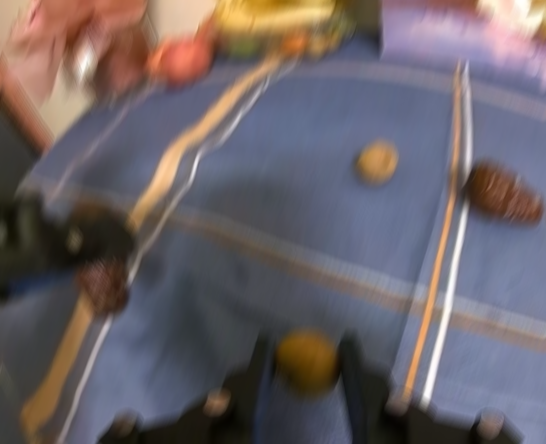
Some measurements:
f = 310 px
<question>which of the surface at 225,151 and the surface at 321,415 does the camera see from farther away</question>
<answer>surface at 225,151</answer>
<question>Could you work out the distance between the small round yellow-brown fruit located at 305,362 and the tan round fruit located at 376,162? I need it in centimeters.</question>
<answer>13.4</answer>
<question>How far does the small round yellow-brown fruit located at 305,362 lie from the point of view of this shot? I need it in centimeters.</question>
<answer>9.7</answer>
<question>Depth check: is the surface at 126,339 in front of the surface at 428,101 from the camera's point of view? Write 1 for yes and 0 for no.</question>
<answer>1</answer>
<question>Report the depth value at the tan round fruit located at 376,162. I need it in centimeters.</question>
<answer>18.4</answer>
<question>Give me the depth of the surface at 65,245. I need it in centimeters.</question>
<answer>9.1</answer>
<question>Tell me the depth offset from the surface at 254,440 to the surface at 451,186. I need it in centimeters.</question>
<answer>11.1</answer>
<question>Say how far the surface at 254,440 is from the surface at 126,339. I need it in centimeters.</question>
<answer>13.9</answer>
